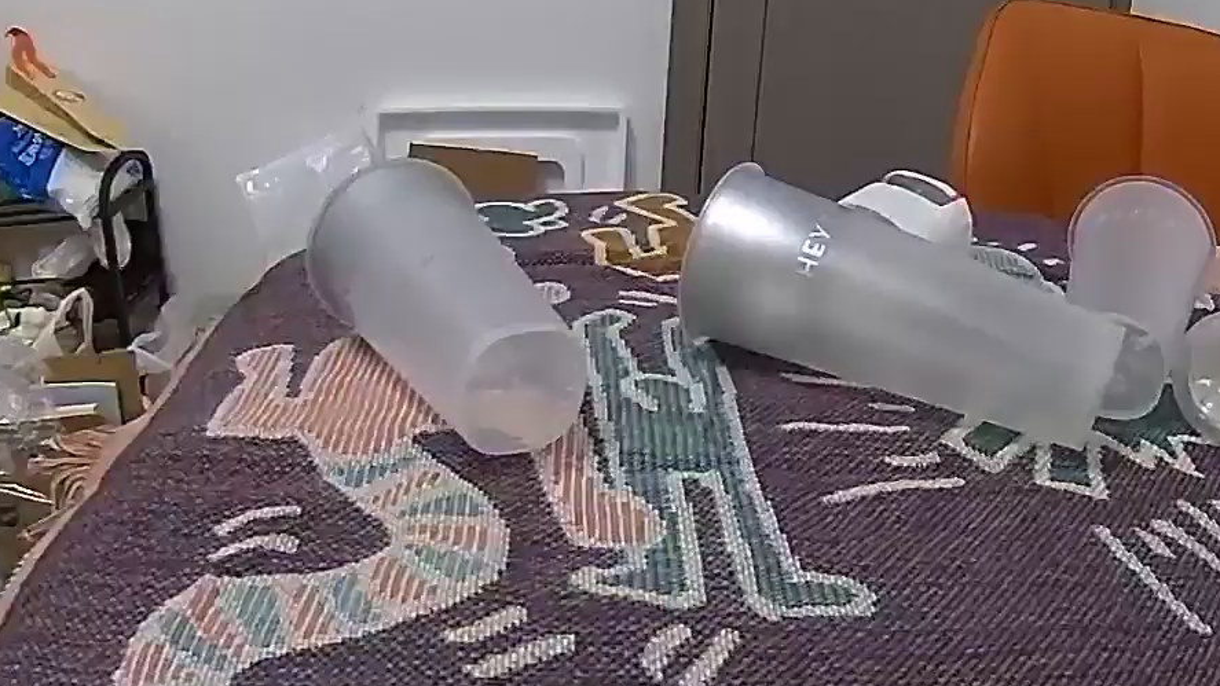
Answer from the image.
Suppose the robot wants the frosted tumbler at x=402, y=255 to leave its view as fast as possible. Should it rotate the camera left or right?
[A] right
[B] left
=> A
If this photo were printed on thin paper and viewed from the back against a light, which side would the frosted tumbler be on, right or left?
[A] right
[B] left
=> A
